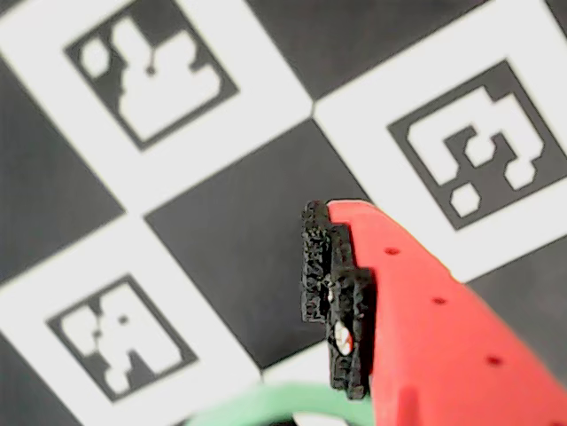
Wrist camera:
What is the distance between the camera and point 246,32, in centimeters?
16.3
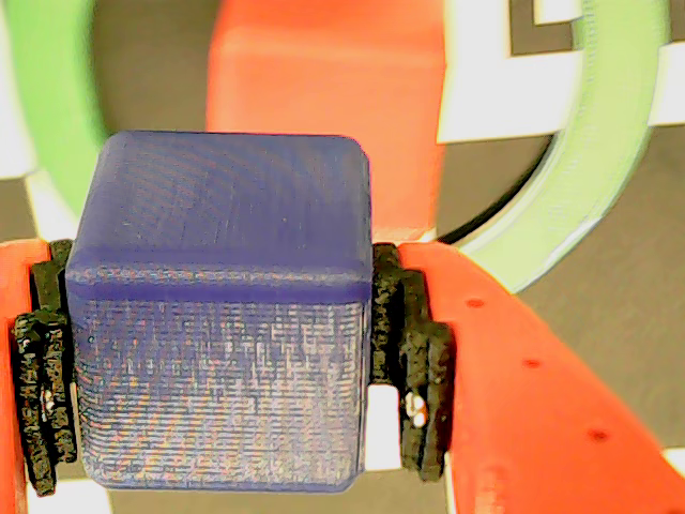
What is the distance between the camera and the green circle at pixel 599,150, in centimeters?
9.5
